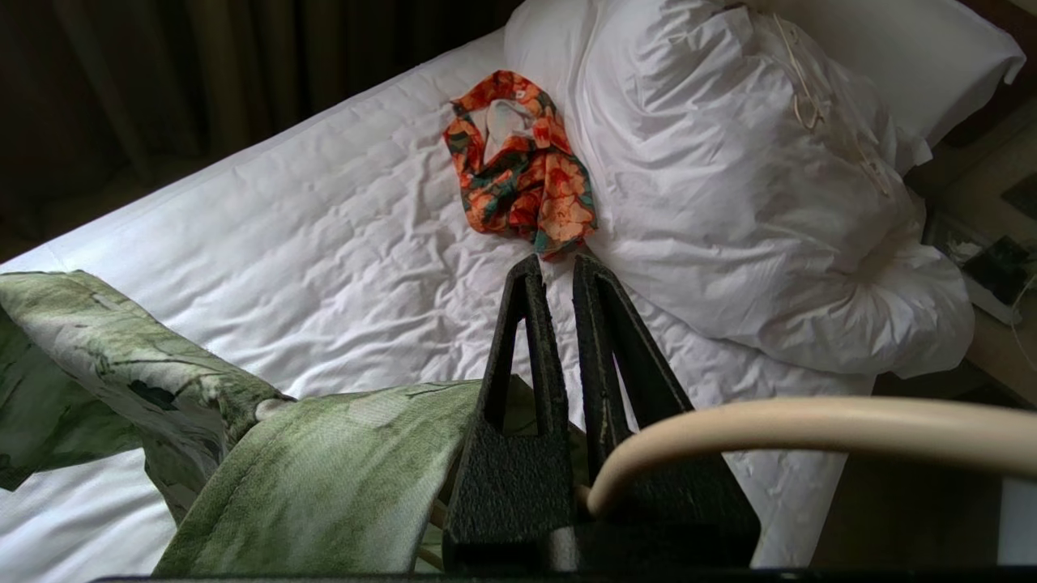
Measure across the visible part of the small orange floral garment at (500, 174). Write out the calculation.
Physical span ≈ 22.5 cm
Endpoints: (461, 193), (568, 144)
Span in pixels = √((568 - 461)² + (193 - 144)²) = 118 px
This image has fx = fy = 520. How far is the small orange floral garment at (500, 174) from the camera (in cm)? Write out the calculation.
Distance = focal length · physical span / span in pixels = 520 · 22.5 / 118 = 99.2 cm
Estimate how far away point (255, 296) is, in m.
0.79
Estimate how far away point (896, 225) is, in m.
1.05
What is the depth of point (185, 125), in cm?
158.2
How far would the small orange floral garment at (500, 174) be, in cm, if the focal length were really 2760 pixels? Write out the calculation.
Distance = focal length · physical span / span in pixels = 2760 · 22.5 / 118 = 526.3 cm
